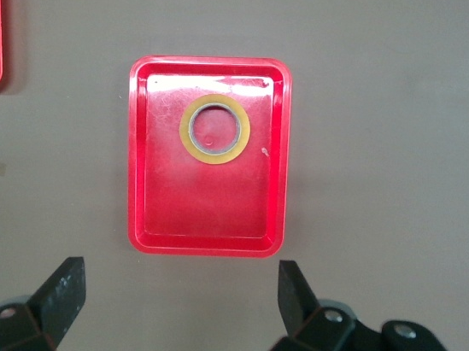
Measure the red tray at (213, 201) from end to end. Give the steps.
Real size ≈ 33.2 cm
Edges: (204, 255), (211, 58)
Size in pixels = √((211 - 204)² + (255 - 58)²) = 197 px
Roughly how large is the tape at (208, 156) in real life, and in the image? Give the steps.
Real size ≈ 11.1 cm
Edges: (214, 94), (214, 164)
Size in pixels = 164 - 94 = 70 px
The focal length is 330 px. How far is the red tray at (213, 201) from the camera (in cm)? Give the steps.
Distance = focal length × real size / size in pixels = 330 × 33.2 / 197 = 55.6 cm
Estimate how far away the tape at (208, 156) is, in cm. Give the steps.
Distance = focal length × real size / size in pixels = 330 × 11.1 / 70 = 52.3 cm
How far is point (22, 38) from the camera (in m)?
0.570
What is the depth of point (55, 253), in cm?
60.1
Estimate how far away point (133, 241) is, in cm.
56.9
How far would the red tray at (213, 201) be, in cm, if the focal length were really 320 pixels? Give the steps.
Distance = focal length × real size / size in pixels = 320 × 33.2 / 197 = 53.9 cm
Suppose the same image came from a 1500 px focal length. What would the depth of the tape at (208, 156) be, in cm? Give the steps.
Distance = focal length × real size / size in pixels = 1500 × 11.1 / 70 = 237.9 cm
